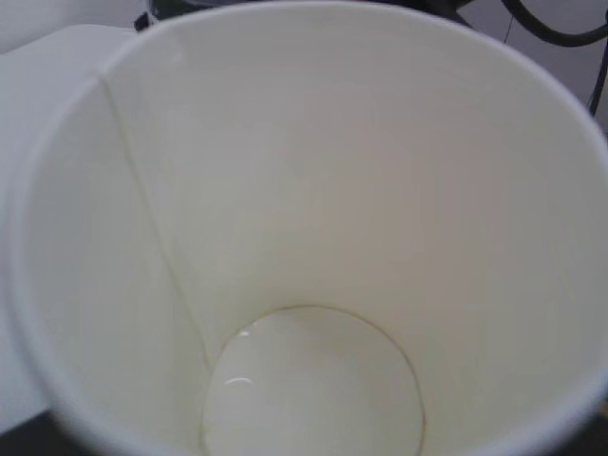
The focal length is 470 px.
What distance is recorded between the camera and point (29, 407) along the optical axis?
20.6 cm

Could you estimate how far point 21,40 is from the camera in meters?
0.58

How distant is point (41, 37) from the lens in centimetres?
60.0

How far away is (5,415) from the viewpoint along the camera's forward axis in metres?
0.20

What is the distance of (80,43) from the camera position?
1.922ft
